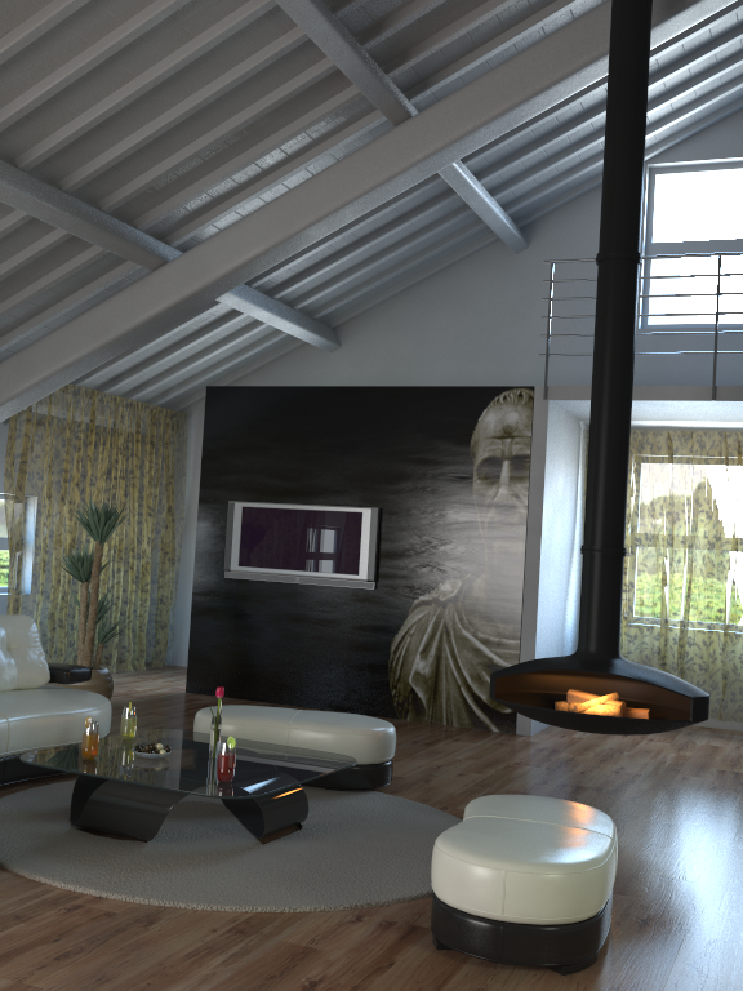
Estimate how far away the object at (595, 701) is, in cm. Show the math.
Endpoints: (566, 700), (625, 705)
True span: about 32.7 cm
Span in pixels = sqrt((625 - 566)^2 + (705 - 700)^2) = 59 px
Focal length: about 1140 px
Depth = focal length * true span / span in pixels = 1140 * 32.7 / 59 = 631.8 cm
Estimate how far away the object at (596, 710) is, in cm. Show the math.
Endpoints: (569, 705), (624, 709)
True span: about 29.8 cm
Span in pixels = sqrt((624 - 569)^2 + (709 - 705)^2) = 55 px
Depth = focal length * true span / span in pixels = 1140 * 29.8 / 55 = 617.7 cm
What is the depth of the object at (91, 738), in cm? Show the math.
Endpoints: (93, 717), (88, 761)
True span: about 18.9 cm
Span in pixels = sqrt((93 - 88)^2 + (761 - 717)^2) = 44 px
Depth = focal length * true span / span in pixels = 1140 * 18.9 / 44 = 489.7 cm
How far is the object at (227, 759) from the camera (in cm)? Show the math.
Endpoints: (228, 737), (224, 783)
True span: about 19.2 cm
Span in pixels = sqrt((228 - 224)^2 + (783 - 737)^2) = 46 px
Depth = focal length * true span / span in pixels = 1140 * 19.2 / 46 = 475.8 cm
